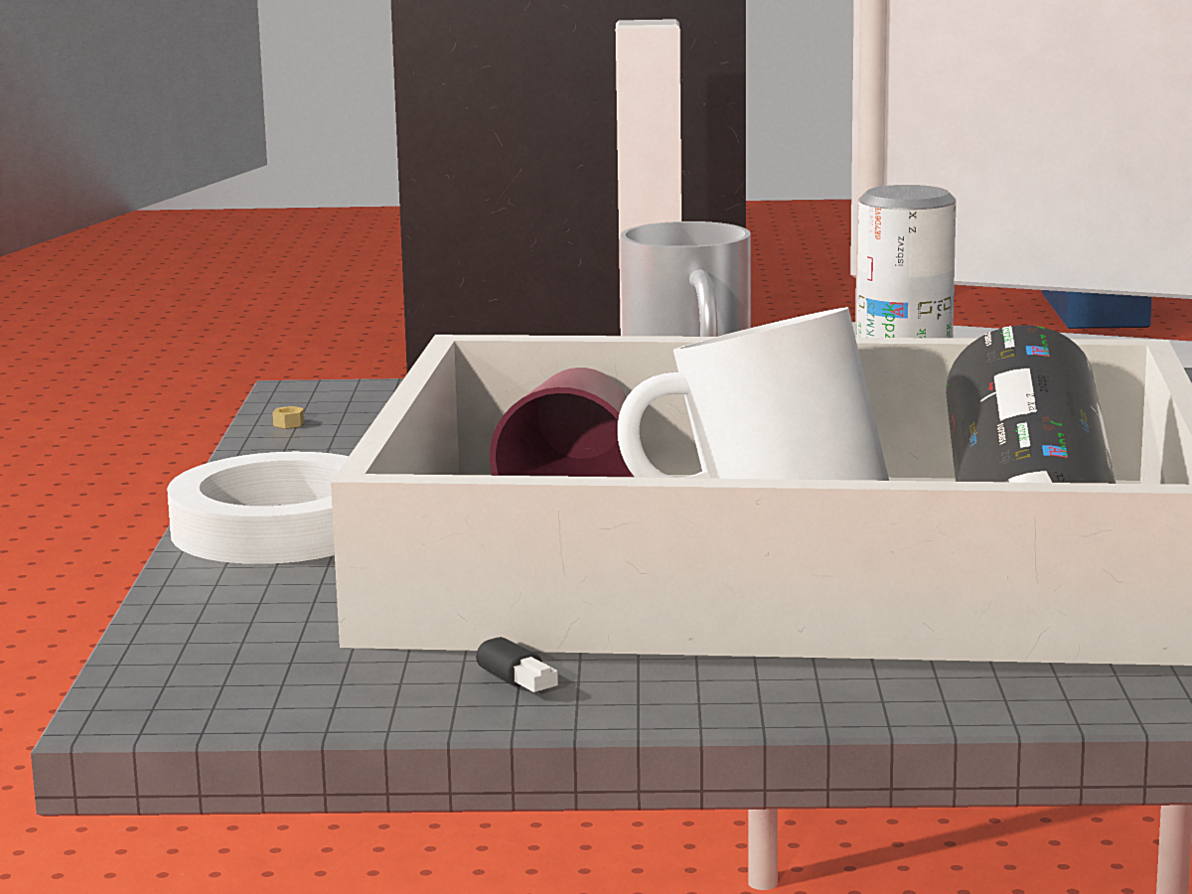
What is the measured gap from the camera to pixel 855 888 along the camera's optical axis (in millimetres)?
2217

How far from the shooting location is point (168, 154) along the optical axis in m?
5.752

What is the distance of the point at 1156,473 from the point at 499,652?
367 mm

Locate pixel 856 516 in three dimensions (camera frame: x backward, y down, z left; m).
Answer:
(-0.970, 0.029, -0.108)

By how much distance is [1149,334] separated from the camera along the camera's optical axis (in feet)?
13.991

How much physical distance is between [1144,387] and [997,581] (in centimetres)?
26.4

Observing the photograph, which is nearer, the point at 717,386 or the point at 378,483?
the point at 378,483

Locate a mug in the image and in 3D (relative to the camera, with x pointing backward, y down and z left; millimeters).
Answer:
(769, 404), at (-1045, -19, -77)

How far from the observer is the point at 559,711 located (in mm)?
940

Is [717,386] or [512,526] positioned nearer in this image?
[512,526]

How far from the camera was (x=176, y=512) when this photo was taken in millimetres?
1138

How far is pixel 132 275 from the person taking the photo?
193.67 inches

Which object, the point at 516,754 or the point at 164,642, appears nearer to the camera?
the point at 516,754

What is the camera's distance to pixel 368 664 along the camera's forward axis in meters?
0.993

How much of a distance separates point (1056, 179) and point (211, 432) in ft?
5.931

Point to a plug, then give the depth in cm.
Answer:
(516,665), 96.1 cm

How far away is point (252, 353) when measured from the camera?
4.258 metres

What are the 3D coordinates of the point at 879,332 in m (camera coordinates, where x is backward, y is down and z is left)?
(-1.287, -0.063, -0.156)

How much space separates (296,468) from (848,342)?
1.007 ft
